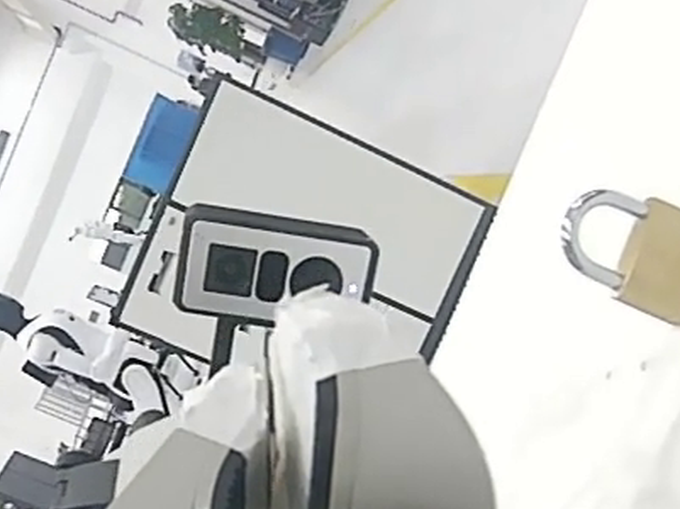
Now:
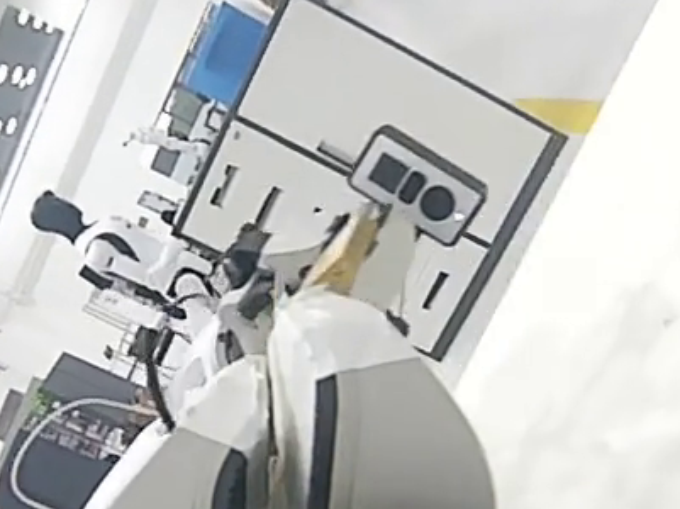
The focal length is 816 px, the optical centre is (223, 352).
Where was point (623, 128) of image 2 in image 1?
[546, 172]
